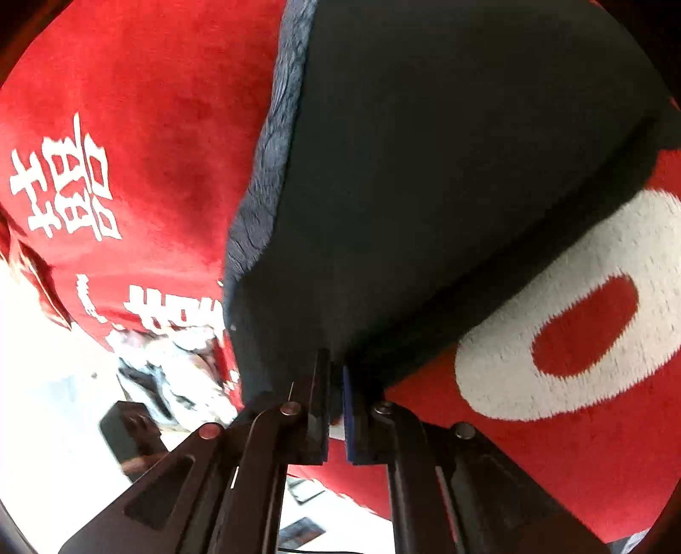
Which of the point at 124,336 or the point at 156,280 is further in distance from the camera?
the point at 124,336

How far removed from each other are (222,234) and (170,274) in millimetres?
209

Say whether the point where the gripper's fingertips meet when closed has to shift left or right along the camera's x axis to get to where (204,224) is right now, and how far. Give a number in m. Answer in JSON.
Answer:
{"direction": "left", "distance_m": 0.181}

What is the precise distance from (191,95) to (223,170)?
3.83 inches

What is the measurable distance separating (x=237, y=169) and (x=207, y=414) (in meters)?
0.718

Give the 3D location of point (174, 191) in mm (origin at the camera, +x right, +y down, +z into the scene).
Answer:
(-183, -114, 240)

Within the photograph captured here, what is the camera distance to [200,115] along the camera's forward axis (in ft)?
0.532

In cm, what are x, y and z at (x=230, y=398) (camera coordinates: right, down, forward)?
(-31.7, 32.0, 69.8)

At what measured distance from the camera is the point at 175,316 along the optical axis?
61.0cm

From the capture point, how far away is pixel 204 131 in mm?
179

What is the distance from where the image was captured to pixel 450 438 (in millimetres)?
61

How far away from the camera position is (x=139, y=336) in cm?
63.4

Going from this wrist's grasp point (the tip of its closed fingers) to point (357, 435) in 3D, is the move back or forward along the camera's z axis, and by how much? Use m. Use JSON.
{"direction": "back", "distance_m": 0.061}

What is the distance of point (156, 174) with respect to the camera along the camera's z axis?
21.1 cm

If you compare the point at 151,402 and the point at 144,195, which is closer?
the point at 144,195

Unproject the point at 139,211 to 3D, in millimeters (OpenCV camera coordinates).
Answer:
(-257, -105, 260)

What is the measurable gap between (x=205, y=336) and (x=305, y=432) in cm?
71.5

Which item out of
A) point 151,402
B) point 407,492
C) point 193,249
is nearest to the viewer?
point 407,492

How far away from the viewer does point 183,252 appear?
1.217 feet

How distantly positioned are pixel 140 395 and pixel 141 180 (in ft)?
2.378

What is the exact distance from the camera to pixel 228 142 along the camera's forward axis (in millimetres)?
201

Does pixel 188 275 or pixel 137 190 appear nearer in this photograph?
pixel 137 190

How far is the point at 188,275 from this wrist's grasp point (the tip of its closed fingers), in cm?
46.2

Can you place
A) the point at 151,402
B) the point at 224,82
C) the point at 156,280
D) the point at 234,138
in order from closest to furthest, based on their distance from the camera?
1. the point at 224,82
2. the point at 234,138
3. the point at 156,280
4. the point at 151,402

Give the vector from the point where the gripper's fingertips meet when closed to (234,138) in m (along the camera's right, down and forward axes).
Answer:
(-0.095, -0.176, 0.068)

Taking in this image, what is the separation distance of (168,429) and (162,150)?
824mm

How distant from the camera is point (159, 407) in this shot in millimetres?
610
